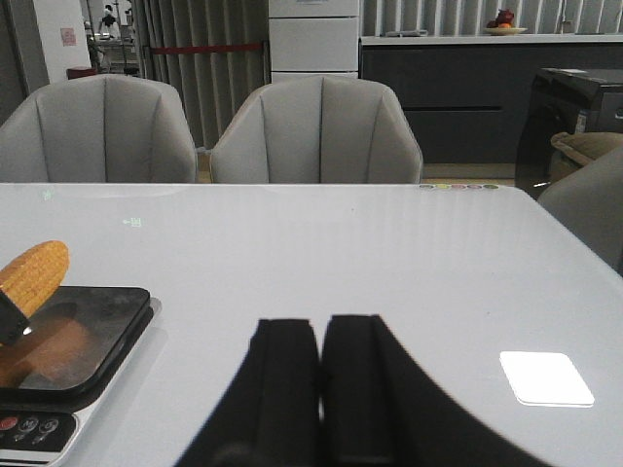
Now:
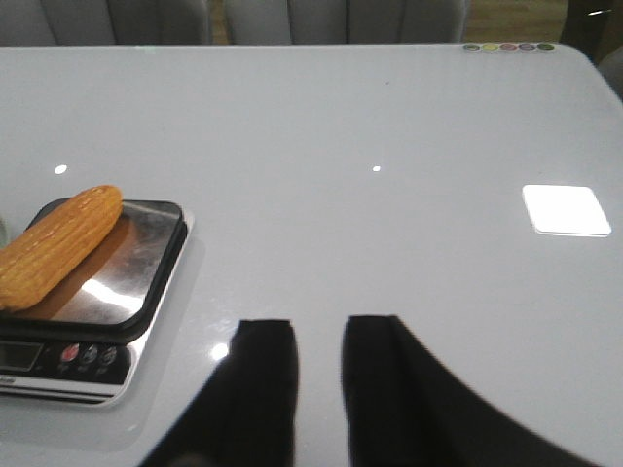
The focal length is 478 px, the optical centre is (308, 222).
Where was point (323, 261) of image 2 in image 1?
hidden
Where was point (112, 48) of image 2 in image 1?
[102, 181]
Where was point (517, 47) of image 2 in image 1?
[466, 187]
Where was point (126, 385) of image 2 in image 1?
[63, 453]
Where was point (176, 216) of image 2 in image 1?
[143, 298]
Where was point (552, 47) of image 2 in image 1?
[496, 186]
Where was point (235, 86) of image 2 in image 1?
[213, 209]
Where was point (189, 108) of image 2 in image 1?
[168, 224]
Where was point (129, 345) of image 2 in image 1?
[74, 415]
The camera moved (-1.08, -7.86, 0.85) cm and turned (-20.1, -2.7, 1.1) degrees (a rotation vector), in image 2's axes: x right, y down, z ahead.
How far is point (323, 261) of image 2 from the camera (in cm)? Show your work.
Match in image 1: hidden, so can't triangulate
Depth ≈ 44.3 cm
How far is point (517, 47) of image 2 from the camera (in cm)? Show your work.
Match in image 1: (466, 187)
Lens distortion: small
Without the rotation = (466, 187) rotated by (20.1, 2.7, -1.1) degrees = (506, 0)
Parallax in y = 0 − 47 = -47 px
Pixels from centre = 0 − 222 = -222 px
Depth = (focal length × move down − pixels from centre × move ahead) ÷ parallax = (478 × (-7.86) − (-222) × 0.85) ÷ (-47) = (-3757.08 − (-188.7)) ÷ (-47) = -3568.38 ÷ (-47) = 75.9 cm
